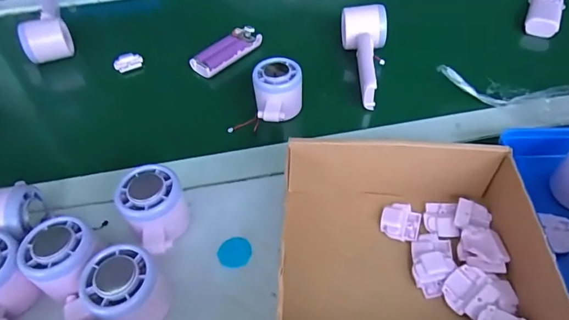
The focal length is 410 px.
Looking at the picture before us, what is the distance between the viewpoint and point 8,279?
12.54 inches

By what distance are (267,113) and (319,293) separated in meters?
0.212

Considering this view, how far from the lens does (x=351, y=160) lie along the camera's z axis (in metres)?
0.390

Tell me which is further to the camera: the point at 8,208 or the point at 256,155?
the point at 256,155

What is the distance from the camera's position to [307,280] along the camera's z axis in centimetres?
32.8

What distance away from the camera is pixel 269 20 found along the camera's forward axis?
0.852 meters

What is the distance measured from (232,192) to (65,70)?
42.8cm

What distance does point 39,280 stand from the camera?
12.30 inches

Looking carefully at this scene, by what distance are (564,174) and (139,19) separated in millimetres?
721

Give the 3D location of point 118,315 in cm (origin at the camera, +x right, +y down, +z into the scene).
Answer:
(-11.8, 11.1, 29.5)

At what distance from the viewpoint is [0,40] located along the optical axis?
0.752 m

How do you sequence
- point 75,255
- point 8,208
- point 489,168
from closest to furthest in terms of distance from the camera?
point 75,255
point 8,208
point 489,168

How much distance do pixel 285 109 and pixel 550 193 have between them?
27.8 centimetres

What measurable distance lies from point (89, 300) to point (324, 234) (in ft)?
0.619

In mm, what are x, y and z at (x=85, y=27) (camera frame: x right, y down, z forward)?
(-376, -250, 782)

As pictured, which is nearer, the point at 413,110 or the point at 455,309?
the point at 455,309

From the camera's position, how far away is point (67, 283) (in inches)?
12.36

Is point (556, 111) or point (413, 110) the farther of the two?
point (413, 110)

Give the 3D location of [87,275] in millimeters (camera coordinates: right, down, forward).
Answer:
(-146, 86, 306)

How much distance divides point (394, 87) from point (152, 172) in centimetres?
66.6

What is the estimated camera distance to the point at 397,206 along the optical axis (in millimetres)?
389

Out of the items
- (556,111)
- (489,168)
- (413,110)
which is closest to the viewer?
(489,168)

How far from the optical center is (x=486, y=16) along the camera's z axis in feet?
2.790
